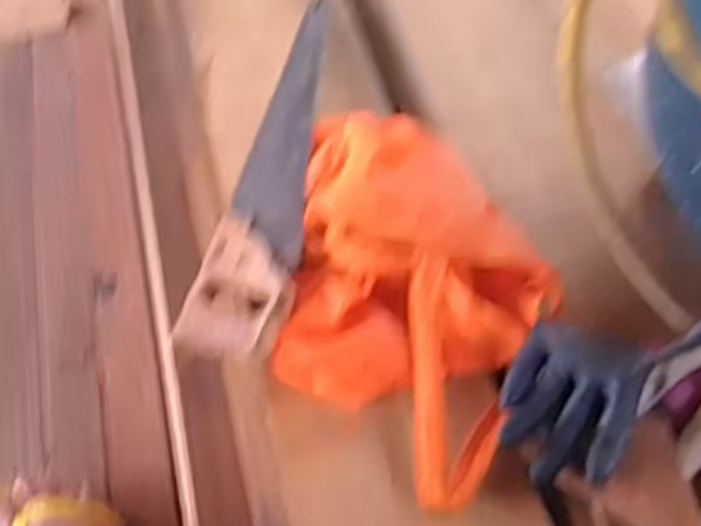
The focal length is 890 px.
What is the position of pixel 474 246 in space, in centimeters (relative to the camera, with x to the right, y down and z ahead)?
(10.6, -1.4, 75.7)

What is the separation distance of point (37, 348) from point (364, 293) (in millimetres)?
571

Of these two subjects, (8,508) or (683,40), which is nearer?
(683,40)

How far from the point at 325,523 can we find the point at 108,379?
0.494m

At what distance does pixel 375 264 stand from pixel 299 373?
0.112 metres

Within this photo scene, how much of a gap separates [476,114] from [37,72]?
0.820 m

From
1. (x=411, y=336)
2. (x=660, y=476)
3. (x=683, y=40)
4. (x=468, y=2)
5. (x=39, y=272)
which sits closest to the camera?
(x=683, y=40)

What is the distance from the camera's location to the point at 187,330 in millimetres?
732

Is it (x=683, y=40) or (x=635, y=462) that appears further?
(x=635, y=462)

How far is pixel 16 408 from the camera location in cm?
106.8

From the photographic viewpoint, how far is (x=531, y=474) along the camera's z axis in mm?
670

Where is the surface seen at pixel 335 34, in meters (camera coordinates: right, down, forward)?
(-0.017, -0.258, 0.998)

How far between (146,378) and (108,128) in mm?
433

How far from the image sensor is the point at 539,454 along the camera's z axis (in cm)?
67.2

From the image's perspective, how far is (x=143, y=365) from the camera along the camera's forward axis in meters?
1.075

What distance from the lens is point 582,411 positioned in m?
0.672

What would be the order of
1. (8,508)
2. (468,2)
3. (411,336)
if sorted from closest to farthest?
(411,336) < (8,508) < (468,2)

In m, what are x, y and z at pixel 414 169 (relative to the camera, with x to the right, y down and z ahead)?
(0.057, -0.083, 0.783)

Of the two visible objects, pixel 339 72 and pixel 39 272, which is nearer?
pixel 339 72

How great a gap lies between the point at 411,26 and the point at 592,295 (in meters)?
0.408

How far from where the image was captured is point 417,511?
2.212 ft

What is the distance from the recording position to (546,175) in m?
0.852

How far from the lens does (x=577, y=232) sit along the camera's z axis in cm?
80.1
